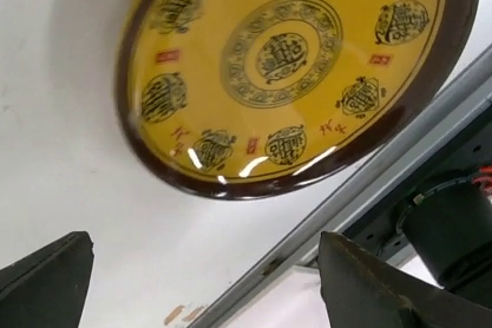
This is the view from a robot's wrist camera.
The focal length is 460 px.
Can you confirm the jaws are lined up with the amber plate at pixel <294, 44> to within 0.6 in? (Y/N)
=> N.
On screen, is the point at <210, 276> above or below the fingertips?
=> Below.
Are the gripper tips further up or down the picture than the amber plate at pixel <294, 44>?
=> Down.
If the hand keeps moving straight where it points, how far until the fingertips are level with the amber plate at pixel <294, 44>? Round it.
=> 10 cm.
